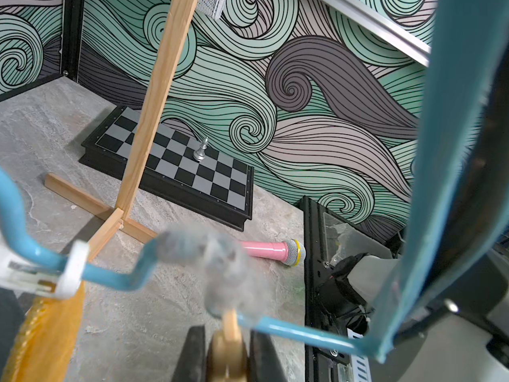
Along the camera's viewing axis, the tan clip is 2.9 inches out.
